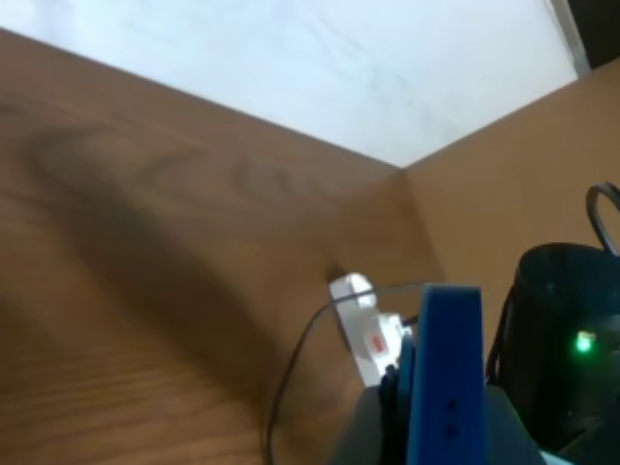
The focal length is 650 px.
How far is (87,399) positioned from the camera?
44.1 centimetres

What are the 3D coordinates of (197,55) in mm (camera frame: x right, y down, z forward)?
(-101, -165, 625)

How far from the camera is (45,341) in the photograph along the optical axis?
43.4 cm

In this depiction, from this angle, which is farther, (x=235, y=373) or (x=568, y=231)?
(x=568, y=231)

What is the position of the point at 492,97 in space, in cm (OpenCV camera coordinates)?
(28.4, -21.1, 97.9)

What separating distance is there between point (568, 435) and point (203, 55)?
0.49 meters

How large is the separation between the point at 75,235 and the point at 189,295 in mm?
109

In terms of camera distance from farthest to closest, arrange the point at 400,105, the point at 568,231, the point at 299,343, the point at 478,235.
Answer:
the point at 478,235 > the point at 568,231 > the point at 400,105 > the point at 299,343

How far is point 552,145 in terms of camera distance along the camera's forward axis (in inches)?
40.44

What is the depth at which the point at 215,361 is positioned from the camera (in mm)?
553

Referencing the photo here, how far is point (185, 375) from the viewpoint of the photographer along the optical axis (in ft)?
1.70

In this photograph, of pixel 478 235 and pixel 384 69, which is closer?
pixel 384 69

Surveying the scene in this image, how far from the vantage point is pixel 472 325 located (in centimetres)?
7.2

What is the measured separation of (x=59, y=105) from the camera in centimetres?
52.7

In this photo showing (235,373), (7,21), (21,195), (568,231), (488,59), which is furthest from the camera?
(568,231)

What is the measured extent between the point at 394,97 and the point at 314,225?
0.687 ft

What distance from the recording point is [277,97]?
2.482ft

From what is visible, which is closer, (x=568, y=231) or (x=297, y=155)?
(x=297, y=155)

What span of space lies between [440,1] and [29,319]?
476 mm

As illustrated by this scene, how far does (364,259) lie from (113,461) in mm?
499

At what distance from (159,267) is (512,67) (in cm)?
58.8

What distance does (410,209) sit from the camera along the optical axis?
113.4cm

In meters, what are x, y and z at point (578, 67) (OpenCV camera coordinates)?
(0.426, -0.264, 0.969)
